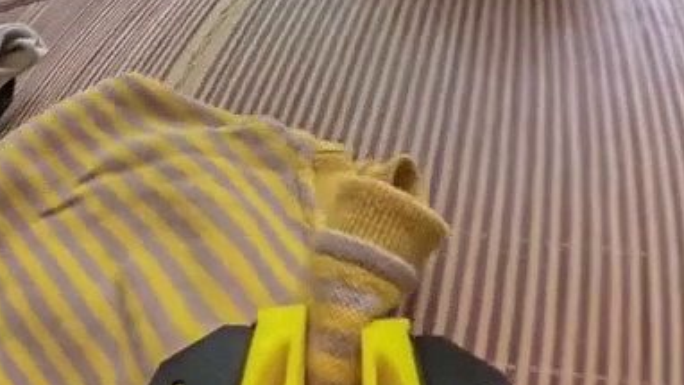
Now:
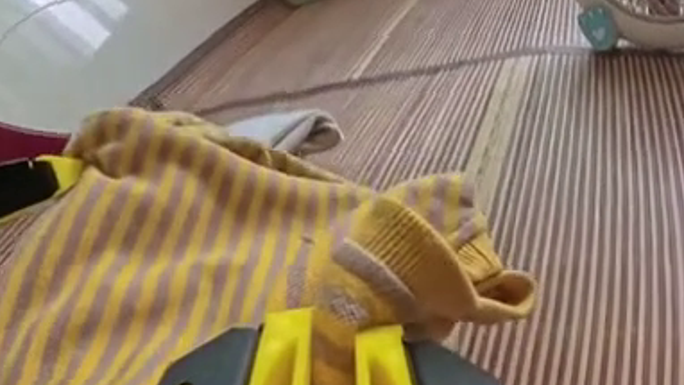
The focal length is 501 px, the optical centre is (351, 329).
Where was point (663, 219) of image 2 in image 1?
[395, 151]
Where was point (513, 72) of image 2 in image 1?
out of view
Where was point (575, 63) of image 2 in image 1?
out of view
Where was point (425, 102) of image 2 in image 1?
out of view
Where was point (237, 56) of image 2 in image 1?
out of view
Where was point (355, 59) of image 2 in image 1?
out of view
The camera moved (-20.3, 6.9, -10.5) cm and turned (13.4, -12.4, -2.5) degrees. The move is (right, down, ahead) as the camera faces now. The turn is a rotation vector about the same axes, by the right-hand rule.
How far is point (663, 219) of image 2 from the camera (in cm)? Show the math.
Match in image 1: (395, 151)
Lens distortion: too large to triangulate
Depth by eye: about 43.1 cm
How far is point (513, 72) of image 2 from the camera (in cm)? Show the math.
Match in image 1: out of view, so can't triangulate
Depth by eye: about 70.0 cm
